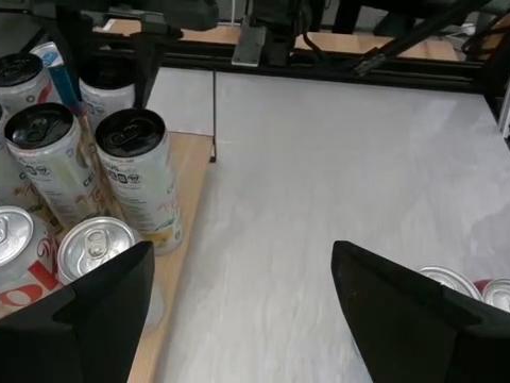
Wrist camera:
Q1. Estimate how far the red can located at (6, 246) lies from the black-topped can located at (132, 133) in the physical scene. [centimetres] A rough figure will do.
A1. around 12 centimetres

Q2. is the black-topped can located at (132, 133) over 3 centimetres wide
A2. yes

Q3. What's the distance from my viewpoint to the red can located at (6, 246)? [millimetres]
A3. around 244 millimetres

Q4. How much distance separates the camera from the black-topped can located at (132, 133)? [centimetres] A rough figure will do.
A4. around 26 centimetres

